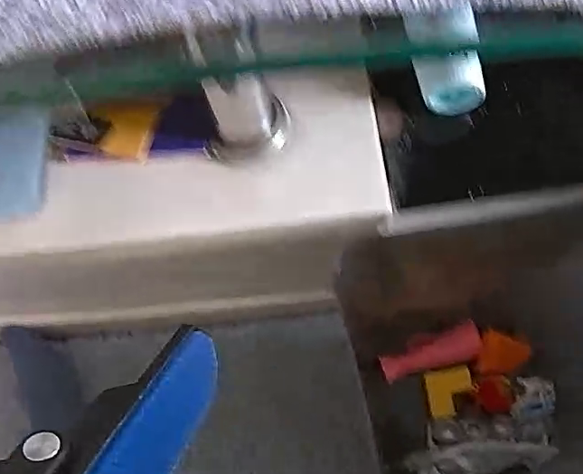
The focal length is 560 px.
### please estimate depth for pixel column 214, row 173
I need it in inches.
Depth: 12.5 in.

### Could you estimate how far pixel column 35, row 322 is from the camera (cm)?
Its depth is about 48.0 cm.

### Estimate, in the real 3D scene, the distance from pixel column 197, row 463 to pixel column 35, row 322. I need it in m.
Roughly 0.192 m in a straight line.

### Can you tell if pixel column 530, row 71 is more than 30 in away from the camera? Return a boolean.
false

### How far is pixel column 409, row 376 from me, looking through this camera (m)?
About 0.469 m from the camera.

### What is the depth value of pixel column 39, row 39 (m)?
Maybe 0.157 m.

